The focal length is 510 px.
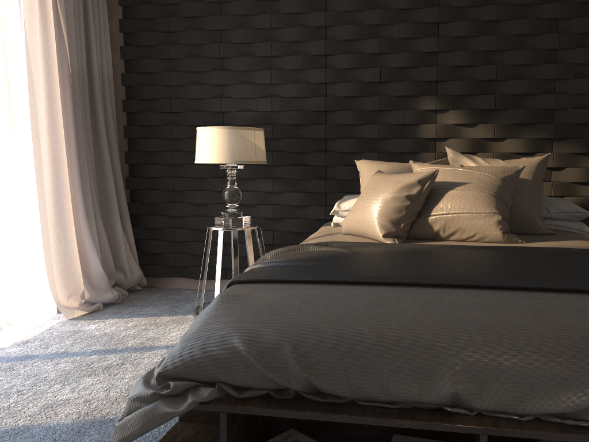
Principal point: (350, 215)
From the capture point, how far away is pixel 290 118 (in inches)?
147

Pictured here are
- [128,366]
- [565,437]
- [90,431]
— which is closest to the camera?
[565,437]

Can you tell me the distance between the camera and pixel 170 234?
397 cm

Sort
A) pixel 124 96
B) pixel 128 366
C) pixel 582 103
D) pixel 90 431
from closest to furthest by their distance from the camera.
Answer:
pixel 90 431 < pixel 128 366 < pixel 582 103 < pixel 124 96

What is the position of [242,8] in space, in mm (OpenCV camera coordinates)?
(-783, -1508, 3686)

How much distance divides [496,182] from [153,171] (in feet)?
8.61

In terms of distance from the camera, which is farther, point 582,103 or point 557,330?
point 582,103

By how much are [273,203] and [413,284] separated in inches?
87.9

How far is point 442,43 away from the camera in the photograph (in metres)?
3.51

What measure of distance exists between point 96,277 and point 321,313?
7.97 feet

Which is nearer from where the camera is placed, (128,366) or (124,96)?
(128,366)

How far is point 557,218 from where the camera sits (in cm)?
309

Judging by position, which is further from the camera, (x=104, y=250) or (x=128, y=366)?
(x=104, y=250)

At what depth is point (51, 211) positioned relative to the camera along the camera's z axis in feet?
10.4

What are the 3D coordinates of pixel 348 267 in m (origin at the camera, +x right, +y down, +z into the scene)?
(-0.01, 0.20, 1.94)

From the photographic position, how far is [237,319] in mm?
1679

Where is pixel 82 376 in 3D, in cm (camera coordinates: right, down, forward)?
(-128, 77, 241)

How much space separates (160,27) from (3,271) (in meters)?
2.05

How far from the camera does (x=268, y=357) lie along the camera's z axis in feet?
5.24

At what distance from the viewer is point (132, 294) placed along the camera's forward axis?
388cm

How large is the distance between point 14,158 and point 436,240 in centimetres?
243

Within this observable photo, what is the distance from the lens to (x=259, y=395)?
5.34 feet

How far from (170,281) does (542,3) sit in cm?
345
